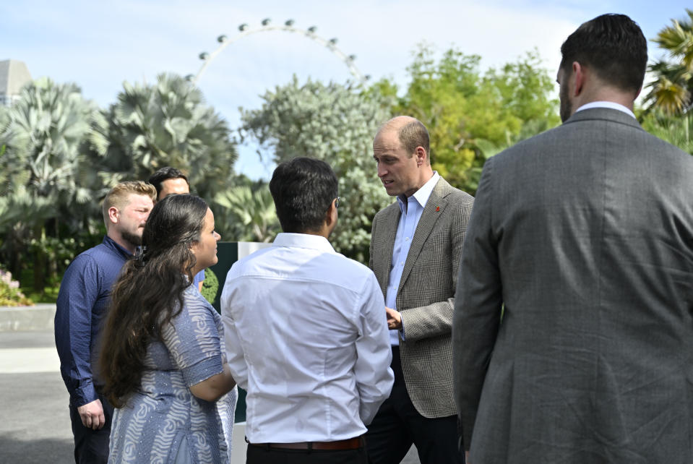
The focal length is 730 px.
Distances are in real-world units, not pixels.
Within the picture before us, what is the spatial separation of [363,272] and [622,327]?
35.3 inches

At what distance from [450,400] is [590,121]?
168 cm

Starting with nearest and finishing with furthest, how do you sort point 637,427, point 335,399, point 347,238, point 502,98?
point 637,427
point 335,399
point 347,238
point 502,98

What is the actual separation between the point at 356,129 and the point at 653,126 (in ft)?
32.0

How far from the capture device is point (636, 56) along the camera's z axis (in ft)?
6.84

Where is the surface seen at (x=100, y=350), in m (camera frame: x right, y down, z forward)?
(-0.95, 0.46, 2.82)

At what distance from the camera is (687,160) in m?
2.03

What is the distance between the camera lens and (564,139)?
6.70 feet

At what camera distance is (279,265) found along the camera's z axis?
2531 millimetres

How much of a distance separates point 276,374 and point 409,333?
3.20 ft

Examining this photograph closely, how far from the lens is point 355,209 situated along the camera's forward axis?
2325cm

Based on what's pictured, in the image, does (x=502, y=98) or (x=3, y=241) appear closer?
(x=3, y=241)

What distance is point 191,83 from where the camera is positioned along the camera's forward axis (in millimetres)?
23266

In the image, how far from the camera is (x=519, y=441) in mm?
2021

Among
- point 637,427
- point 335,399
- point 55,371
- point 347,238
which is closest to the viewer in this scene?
point 637,427

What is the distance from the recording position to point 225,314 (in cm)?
267

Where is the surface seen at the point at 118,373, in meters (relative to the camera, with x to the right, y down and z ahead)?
(-0.85, 0.53, 2.73)

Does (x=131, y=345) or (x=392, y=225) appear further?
(x=392, y=225)

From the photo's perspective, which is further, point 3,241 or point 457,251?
point 3,241

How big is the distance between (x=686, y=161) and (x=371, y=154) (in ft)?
70.1

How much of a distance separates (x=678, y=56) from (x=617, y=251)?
2286 centimetres

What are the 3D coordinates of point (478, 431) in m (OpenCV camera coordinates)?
(0.38, 0.58, 2.13)

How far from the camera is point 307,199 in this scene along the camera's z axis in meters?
2.60
